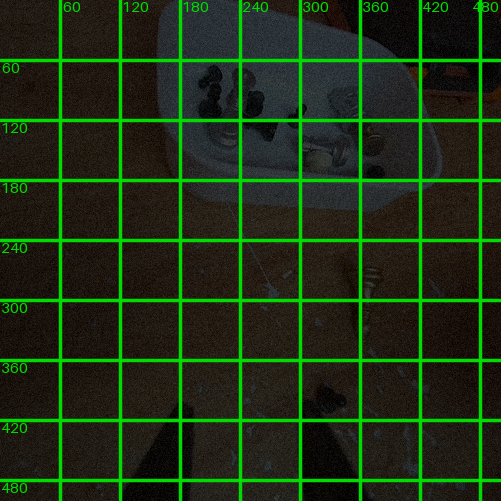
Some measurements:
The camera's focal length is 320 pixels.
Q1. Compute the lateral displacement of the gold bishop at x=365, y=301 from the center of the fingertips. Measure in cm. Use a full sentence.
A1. The sideways correction needed to align the end effector with the gold bishop at x=365, y=301 is 9.9 centimetres to the right.

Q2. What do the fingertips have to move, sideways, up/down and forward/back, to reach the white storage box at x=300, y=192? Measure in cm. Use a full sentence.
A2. Using the gripper's own axes, the move from the fingertips to the white storage box at x=300, y=192 is 4.4 centimetres to the right, 0.4 centimetres up and 17.5 centimetres forward.

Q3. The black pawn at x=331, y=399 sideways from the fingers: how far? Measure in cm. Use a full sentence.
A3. The side-to-side move that centers the gripper on the black pawn at x=331, y=399 is 6.1 centimetres to the right.

